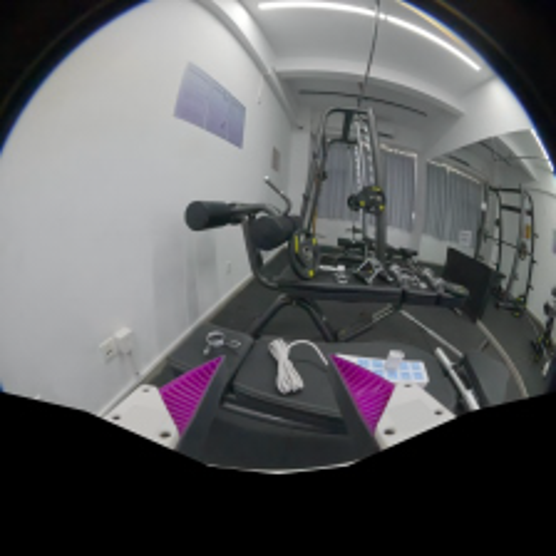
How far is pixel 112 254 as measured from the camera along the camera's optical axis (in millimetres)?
709

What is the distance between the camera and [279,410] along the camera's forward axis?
0.480m

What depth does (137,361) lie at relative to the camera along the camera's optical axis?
89.8 centimetres

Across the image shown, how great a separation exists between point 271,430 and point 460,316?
2.491 meters

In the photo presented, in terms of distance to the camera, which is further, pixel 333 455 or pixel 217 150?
pixel 217 150

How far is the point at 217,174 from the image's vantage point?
4.720 ft

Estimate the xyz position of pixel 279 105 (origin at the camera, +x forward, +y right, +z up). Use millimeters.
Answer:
(2466, 13, 2548)

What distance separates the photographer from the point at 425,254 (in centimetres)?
415.0

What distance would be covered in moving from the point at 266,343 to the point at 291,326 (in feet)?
3.644

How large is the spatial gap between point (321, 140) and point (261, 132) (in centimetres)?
68.1

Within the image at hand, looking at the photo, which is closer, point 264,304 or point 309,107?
point 264,304

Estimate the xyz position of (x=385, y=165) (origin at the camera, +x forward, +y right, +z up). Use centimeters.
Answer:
(379.3, 231.3, 240.9)

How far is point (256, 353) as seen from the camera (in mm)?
643

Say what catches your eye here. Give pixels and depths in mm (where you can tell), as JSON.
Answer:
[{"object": "poster", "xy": [212, 100], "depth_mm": 1051}, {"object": "metal weight rack", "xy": [378, 165], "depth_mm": 1940}, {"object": "black padded roller", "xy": [212, 214], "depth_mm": 911}, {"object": "white charger cable", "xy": [289, 368]}, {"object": "small white wall plate", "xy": [112, 343], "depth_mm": 727}]

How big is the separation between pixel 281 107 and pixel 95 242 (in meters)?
3.266

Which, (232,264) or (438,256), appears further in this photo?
(438,256)

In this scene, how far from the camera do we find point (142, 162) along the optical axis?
0.742 m

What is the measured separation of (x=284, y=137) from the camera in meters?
3.055
